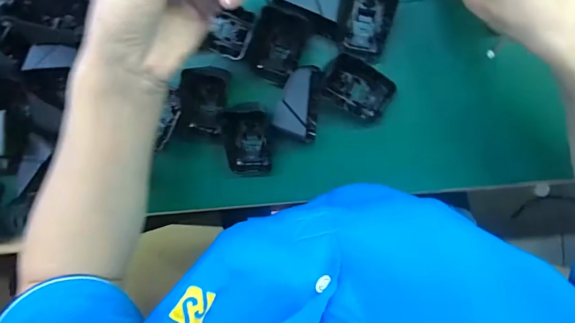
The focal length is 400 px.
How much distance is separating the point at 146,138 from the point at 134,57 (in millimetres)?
73

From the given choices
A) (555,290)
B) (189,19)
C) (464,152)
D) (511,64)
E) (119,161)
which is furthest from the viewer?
(464,152)

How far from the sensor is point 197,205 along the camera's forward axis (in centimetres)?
40.9

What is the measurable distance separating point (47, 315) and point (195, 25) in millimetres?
221

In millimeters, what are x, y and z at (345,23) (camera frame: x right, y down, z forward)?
(53, -126, 363)

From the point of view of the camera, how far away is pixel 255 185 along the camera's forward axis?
41.0cm

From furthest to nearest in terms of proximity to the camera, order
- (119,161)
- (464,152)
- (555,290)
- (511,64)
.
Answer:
(464,152) → (511,64) → (119,161) → (555,290)

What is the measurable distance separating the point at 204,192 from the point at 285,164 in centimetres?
8.9

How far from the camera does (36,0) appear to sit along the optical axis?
35.5 cm

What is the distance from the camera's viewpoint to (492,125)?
371 millimetres

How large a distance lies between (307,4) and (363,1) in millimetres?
61

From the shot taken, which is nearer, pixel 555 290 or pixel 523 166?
pixel 555 290

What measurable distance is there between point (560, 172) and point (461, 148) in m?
0.083

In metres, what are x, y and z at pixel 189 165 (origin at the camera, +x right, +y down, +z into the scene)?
(-0.100, 0.004, 0.406)

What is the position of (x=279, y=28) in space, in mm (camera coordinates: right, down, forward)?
(-7, -119, 354)

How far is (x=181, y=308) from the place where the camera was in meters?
0.236

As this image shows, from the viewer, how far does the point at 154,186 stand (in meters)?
0.399

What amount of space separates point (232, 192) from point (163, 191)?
0.226ft

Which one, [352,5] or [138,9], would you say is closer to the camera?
[138,9]

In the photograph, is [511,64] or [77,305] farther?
[511,64]

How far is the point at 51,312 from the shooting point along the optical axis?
0.272m

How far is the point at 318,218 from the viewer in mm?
262

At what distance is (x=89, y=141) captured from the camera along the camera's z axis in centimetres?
27.6
